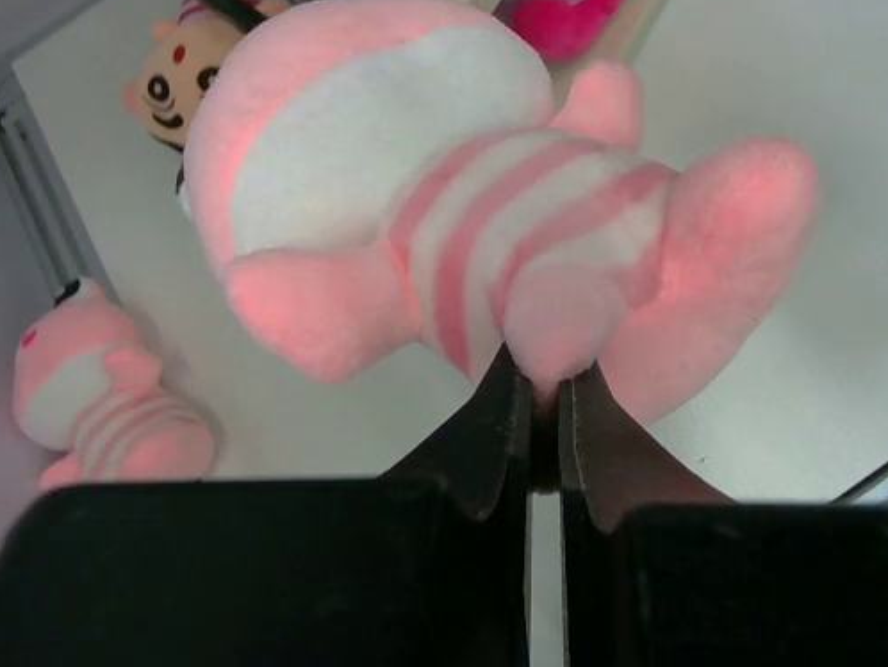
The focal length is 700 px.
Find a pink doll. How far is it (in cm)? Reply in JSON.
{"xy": [91, 398], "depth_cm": 47.5}
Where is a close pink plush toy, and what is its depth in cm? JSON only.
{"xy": [396, 189], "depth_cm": 17.1}
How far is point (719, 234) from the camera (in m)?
0.15
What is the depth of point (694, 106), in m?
0.52
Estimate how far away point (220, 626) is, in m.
0.03
